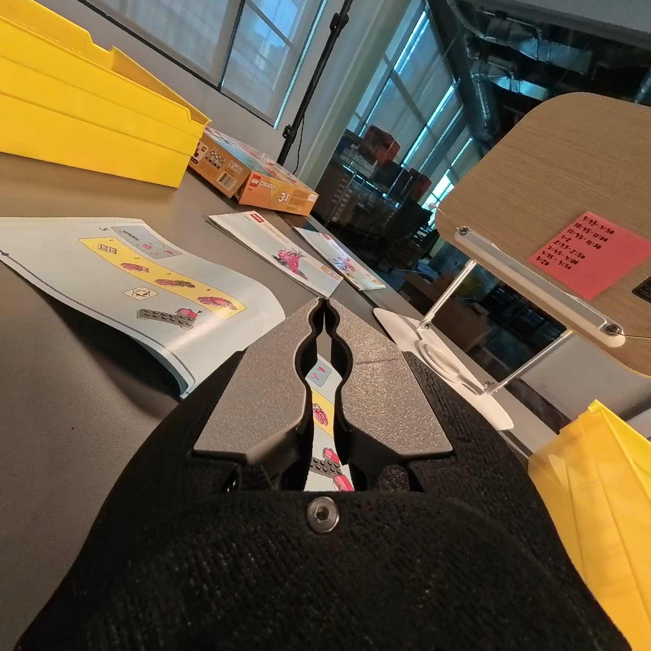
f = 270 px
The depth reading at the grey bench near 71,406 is 13.1 cm.
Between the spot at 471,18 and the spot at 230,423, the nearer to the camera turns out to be the spot at 230,423.
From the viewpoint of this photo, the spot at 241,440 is 6.7 cm away.
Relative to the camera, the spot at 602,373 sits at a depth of 301.9 cm.
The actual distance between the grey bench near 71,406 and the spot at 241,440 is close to 12.1 cm.
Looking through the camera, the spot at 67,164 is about 28.4 cm away.
